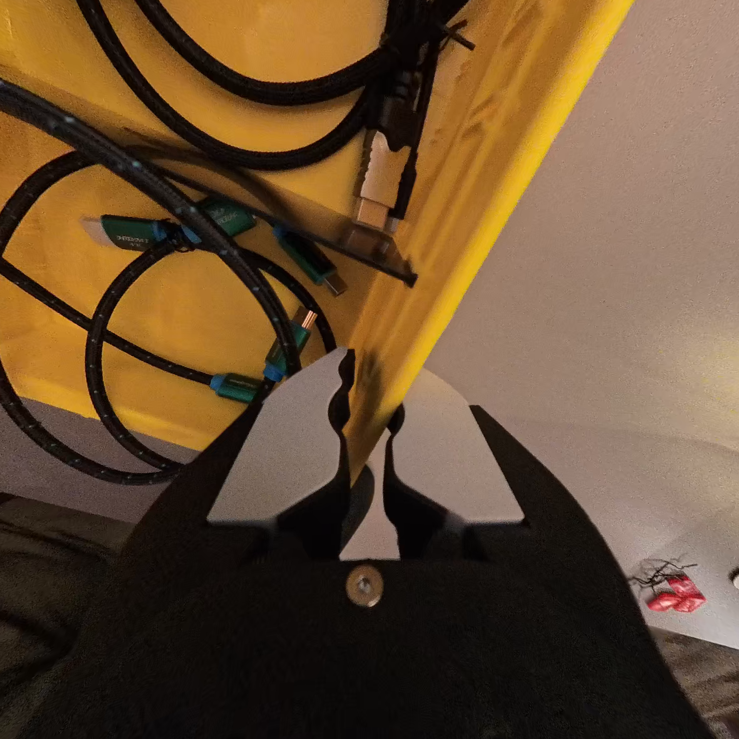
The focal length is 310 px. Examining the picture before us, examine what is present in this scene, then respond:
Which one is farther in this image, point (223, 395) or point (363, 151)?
point (223, 395)

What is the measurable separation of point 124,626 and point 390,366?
3.30 inches

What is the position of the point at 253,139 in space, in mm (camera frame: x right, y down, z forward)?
(-54, -108, 146)

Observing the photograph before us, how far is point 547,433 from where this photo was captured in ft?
0.753

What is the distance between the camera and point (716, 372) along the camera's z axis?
19.6 centimetres

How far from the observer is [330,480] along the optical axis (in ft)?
0.235

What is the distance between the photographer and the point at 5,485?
300 mm

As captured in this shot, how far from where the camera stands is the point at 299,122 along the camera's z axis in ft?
0.464

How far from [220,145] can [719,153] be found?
0.226m

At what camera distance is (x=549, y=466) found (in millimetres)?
247

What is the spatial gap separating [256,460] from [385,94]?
0.150m

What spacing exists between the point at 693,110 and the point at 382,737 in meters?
0.229

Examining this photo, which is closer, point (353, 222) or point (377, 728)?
point (377, 728)

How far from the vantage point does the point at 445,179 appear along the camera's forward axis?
4.30 inches

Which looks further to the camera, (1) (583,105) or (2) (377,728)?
(1) (583,105)

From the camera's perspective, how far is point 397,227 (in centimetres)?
15.5

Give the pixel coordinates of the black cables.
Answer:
(96, 339)

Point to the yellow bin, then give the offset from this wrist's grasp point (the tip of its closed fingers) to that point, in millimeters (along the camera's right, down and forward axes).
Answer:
[459, 224], offset (26, -34, -59)

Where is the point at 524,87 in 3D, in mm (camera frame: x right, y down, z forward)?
(37, -67, 74)
